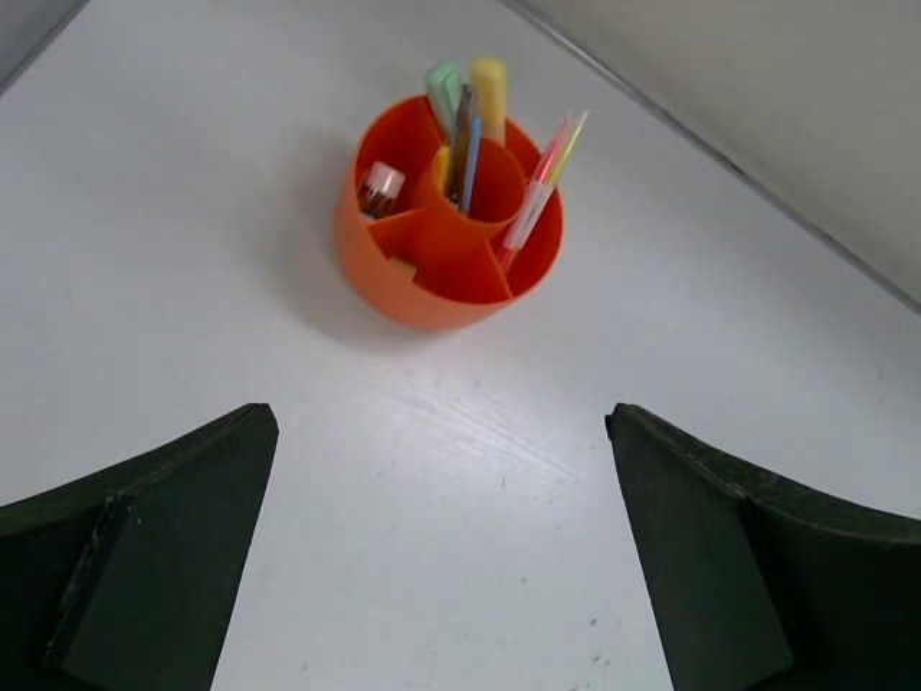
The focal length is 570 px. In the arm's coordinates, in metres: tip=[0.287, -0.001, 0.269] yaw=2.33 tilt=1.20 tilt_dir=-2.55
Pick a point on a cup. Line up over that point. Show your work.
Cup: pixel (379, 282)
Going straight down, the gripper lands at: (304, 473)
Error right in the image ≈ 0.029 m
Error up in the image ≈ 0.116 m
Image right, in the arm's axes = (cos(yaw), sin(yaw)) = (cos(2.33), sin(2.33)) = (-0.688, 0.725)
Image up, in the arm's axes = (-sin(yaw), cos(yaw)) = (-0.725, -0.688)
Move = error right × image right + error up × image up = 0.029 × (-0.688, 0.725) + 0.116 × (-0.725, -0.688) = (-0.104, -0.059) m
Goal = tip + move = (0.287, -0.001) + (-0.104, -0.059) = (0.183, -0.060) m
Length of the move = √((-0.104)² + (-0.059)²) = 0.120 m
Already lined up (within 0.02 m)? 0.120 ≥ 0.02, so no
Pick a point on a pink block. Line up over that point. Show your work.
Pink block: pixel (380, 184)
Going straight down, the gripper lands at: (304, 473)
Error right in the image ≈ 0.021 m
Error up in the image ≈ 0.169 m
Image right, in the arm's axes = (cos(yaw), sin(yaw)) = (cos(2.33), sin(2.33)) = (-0.688, 0.725)
Image up, in the arm's axes = (-sin(yaw), cos(yaw)) = (-0.725, -0.688)
Move = error right × image right + error up × image up = 0.021 × (-0.688, 0.725) + 0.169 × (-0.725, -0.688) = (-0.137, -0.101) m
Goal = tip + move = (0.287, -0.001) + (-0.137, -0.101) = (0.150, -0.102) m
Length of the move = √((-0.137)² + (-0.101)²) = 0.170 m
Already lined up (within 0.02 m)? 0.170 ≥ 0.02, so no
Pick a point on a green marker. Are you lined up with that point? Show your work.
Green marker: pixel (443, 85)
Going straight down, the gripper lands at: (304, 473)
Error right in the image ≈ 0.051 m
Error up in the image ≈ 0.229 m
Image right, in the arm's axes = (cos(yaw), sin(yaw)) = (cos(2.33), sin(2.33)) = (-0.688, 0.725)
Image up, in the arm's axes = (-sin(yaw), cos(yaw)) = (-0.725, -0.688)
Move = error right × image right + error up × image up = 0.051 × (-0.688, 0.725) + 0.229 × (-0.725, -0.688) = (-0.201, -0.121) m
Goal = tip + move = (0.287, -0.001) + (-0.201, -0.121) = (0.086, -0.122) m
Length of the move = √((-0.201)² + (-0.121)²) = 0.235 m
Lined up (within 0.02 m)? 0.235 ≥ 0.02, so no
